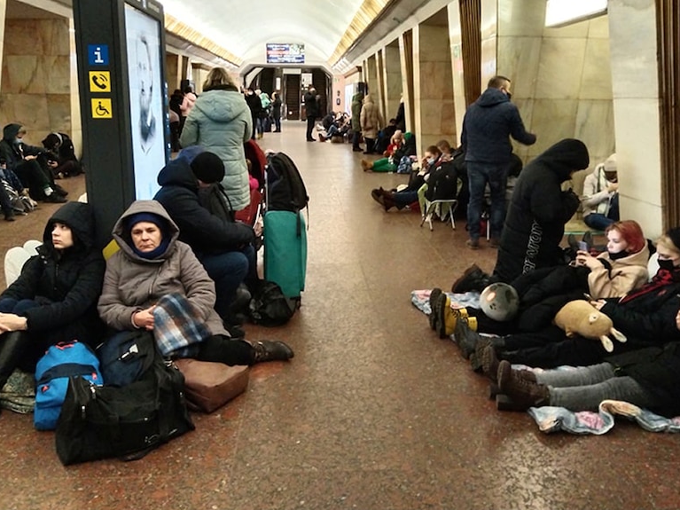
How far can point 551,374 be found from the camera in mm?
3587

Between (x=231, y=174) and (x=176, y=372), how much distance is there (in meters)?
2.54

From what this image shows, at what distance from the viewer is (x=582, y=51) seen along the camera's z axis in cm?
807

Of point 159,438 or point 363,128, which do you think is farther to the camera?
point 363,128

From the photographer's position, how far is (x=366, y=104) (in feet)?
59.8

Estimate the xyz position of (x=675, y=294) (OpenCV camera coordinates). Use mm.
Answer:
(1859, 216, 3720)

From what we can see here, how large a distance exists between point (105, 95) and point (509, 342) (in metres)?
2.74

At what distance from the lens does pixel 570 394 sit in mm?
3430

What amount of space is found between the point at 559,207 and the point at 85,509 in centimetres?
346

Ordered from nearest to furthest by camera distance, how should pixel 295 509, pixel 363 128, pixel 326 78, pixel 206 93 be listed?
pixel 295 509, pixel 206 93, pixel 363 128, pixel 326 78

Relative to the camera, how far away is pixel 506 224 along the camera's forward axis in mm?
4967

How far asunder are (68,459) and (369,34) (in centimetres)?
1815

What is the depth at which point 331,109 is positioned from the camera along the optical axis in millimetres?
40784

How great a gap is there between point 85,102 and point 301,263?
1939 mm

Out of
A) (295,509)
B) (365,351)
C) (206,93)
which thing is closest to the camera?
(295,509)

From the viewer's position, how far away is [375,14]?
16.4 m

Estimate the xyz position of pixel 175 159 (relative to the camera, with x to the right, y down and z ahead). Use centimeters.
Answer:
(-108, -63, 444)

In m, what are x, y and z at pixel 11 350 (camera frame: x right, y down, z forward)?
(-1.66, 0.48, 3.40)

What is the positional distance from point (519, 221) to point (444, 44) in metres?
9.21

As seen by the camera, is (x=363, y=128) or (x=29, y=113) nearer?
(x=29, y=113)

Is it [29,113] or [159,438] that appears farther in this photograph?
[29,113]

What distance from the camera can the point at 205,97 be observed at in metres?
5.48

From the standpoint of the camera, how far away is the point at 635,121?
16.0 ft
